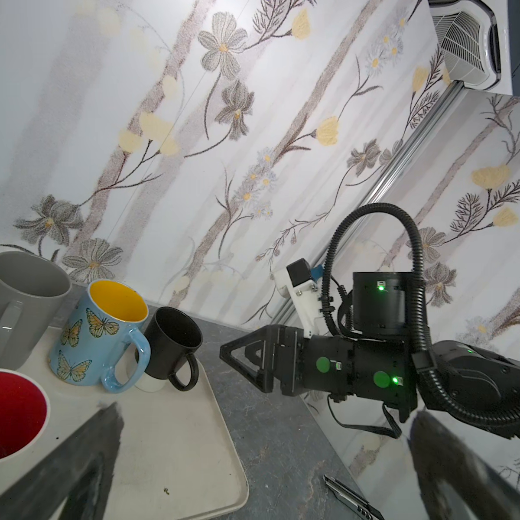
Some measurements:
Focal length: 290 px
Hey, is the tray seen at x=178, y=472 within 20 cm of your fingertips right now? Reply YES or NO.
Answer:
NO.
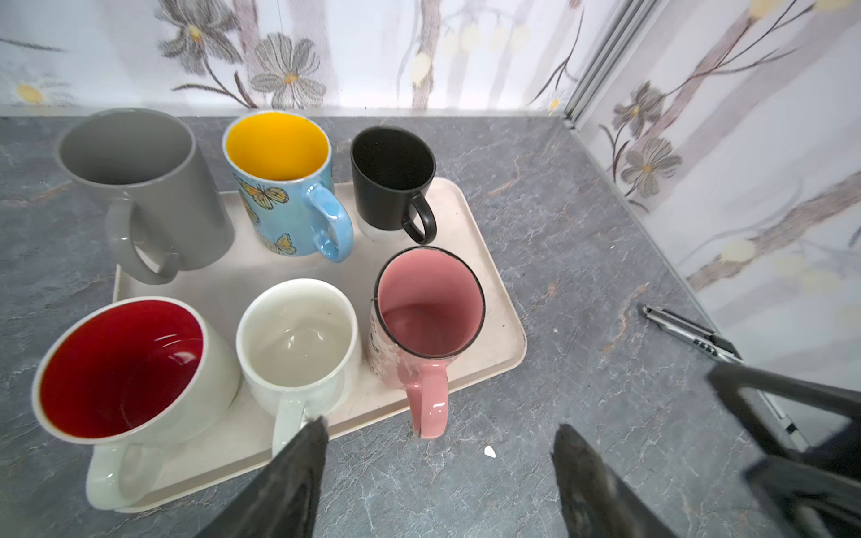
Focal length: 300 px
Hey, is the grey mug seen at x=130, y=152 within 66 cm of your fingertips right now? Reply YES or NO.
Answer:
YES.
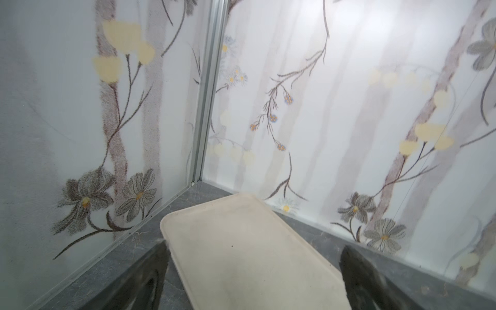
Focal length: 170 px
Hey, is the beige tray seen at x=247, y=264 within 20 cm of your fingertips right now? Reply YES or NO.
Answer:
NO.
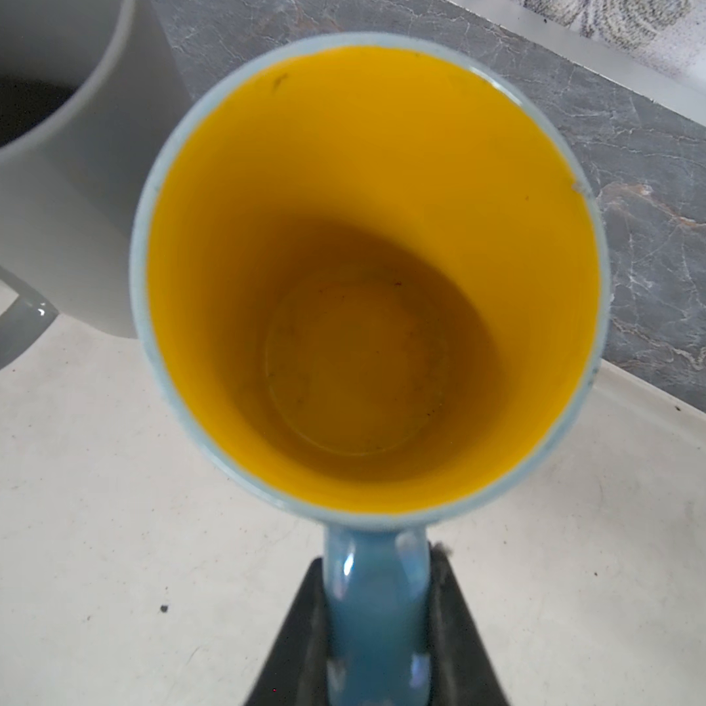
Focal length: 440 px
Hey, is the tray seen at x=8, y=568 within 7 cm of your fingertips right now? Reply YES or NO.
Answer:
NO.
